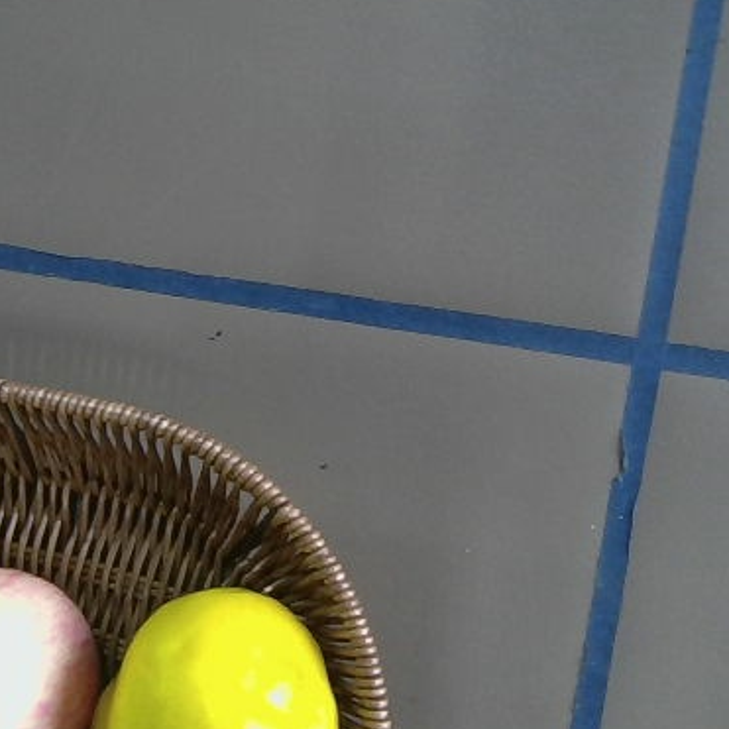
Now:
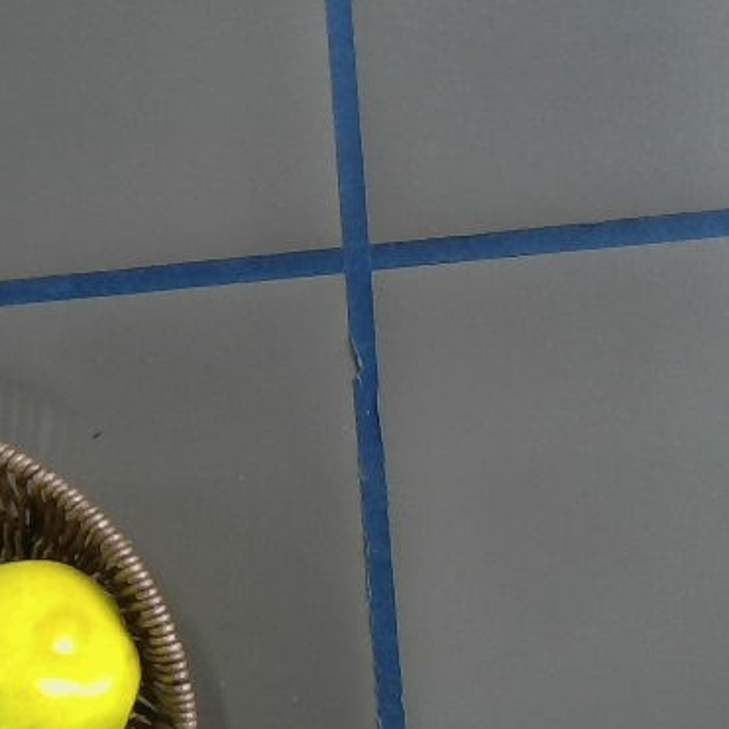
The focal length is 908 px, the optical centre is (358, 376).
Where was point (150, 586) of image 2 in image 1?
[373, 654]
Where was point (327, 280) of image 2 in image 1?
[610, 367]
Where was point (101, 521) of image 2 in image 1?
[338, 574]
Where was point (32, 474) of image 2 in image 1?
[278, 505]
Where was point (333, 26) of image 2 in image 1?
[683, 102]
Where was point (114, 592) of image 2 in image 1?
[323, 644]
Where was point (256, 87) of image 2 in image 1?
[584, 147]
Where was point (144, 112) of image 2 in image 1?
[456, 145]
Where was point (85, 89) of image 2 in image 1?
[399, 105]
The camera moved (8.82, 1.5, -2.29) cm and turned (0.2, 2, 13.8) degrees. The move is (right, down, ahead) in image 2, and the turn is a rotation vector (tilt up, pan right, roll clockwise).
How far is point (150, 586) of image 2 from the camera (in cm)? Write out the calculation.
Same point in image 1: (373, 654)
Lens distortion: small
With the camera's turn undone = (373, 654) rotated by (-0.2, -2, -13.8) degrees = (408, 649)
Shift in x = 408 - 150 = 258 px
Pixels from centre = 408 - 358 = 50 px
Depth = (focal length * move right - pixels from centre * move ahead) / shift = (908 * 8.82 - 50 * (-2.29)) / 258 = (8008.56 - (-114.5)) / 258 = 8123.06 / 258 = 31.5 cm
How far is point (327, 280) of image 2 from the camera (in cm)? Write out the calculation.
Same point in image 1: (610, 367)
Lens distortion: small
With the camera's turn undone = (610, 367) rotated by (-0.2, -2, -13.8) degrees = (568, 315)
Shift in x = 568 - 327 = 241 px
Pixels from centre = 568 - 358 = 210 px
Depth = (focal length * move right - pixels from centre * move ahead) / shift = (908 * 8.82 - 210 * (-2.29)) / 241 = (8008.56 - (-480.9)) / 241 = 8489.46 / 241 = 35.2 cm
